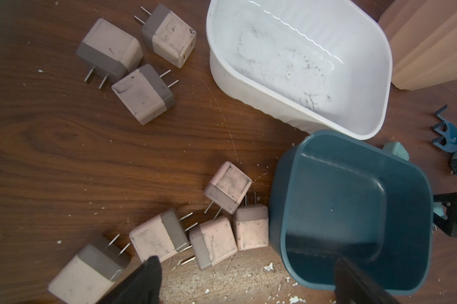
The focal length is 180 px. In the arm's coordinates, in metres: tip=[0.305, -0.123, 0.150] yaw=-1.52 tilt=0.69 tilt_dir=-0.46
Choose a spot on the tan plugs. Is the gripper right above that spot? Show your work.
Tan plugs: pixel (213, 243)
Spot straight below the gripper: (205, 213)
Offset right in the image: about 0.004 m
Offset up in the image: about -0.025 m
Image right, in the arm's axes = (cos(yaw), sin(yaw)) = (cos(-1.52), sin(-1.52)) = (0.051, -0.999)
Image up, in the arm's axes = (-sin(yaw), cos(yaw)) = (0.999, 0.051)
Move = offset right * image right + offset up * image up = 0.004 * (0.051, -0.999) + (-0.025) * (0.999, 0.051) = (-0.025, -0.005) m
Target = tip + move = (0.305, -0.123) + (-0.025, -0.005) = (0.280, -0.128) m
Length of the move = sqrt((-0.025)^2 + (-0.005)^2) = 0.025 m
Lined up (within 0.02 m)? 0.025 >= 0.02, so no
